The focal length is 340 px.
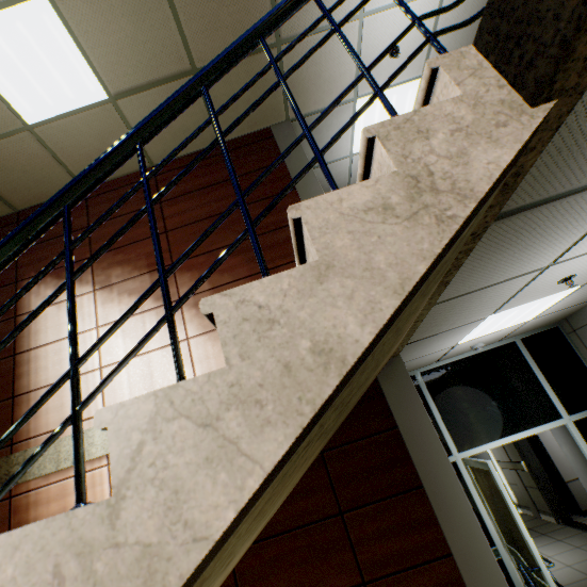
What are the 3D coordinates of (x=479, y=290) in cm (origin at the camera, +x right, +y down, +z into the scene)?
(136, -2, 256)

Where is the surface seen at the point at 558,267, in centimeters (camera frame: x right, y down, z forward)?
(201, -19, 268)

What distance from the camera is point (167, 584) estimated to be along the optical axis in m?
0.56

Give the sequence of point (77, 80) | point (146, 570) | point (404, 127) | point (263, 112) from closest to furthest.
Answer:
1. point (146, 570)
2. point (404, 127)
3. point (77, 80)
4. point (263, 112)

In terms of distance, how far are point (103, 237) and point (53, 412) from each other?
2197 mm

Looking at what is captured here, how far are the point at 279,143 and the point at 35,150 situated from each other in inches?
119

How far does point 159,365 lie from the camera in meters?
3.56

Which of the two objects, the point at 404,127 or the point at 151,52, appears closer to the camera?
the point at 404,127

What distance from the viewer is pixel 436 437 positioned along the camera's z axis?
9.85 ft

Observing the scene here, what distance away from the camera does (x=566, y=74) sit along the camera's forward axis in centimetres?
87

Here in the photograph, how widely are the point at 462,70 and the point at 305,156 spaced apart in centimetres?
375

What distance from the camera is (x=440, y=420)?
16.0 ft

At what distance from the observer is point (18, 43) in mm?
3248

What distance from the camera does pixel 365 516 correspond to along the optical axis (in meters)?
2.82

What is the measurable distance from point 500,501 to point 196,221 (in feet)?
16.0

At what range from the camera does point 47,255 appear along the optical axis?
14.3 feet

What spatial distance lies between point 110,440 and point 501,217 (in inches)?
70.2

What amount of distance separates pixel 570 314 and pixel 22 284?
7.47m

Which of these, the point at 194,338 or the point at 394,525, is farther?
the point at 194,338

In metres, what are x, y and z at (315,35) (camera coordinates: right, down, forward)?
(0.25, -2.96, 4.09)

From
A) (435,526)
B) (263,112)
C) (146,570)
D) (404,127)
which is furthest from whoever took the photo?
(263,112)

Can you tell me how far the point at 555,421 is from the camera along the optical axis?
473 centimetres
